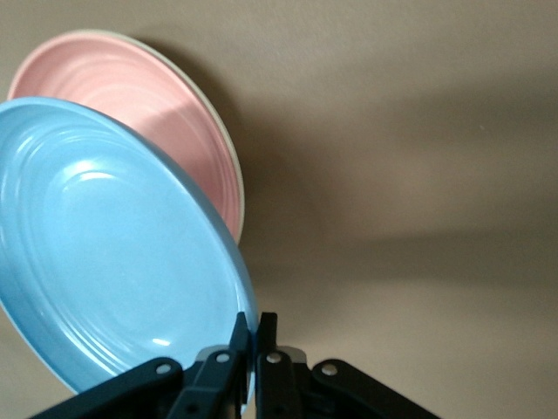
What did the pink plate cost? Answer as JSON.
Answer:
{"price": null, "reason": "can't tell from the photo"}
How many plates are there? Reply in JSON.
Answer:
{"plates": 2}
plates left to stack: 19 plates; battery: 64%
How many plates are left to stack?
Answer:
There are 19 plates left to stack.
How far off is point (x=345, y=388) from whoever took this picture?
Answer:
roughly 3.9 inches
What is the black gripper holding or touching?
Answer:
The edge of the blue plate
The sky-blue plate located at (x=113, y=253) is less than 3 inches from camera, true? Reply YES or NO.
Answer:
NO
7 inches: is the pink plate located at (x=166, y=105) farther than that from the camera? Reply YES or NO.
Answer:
YES
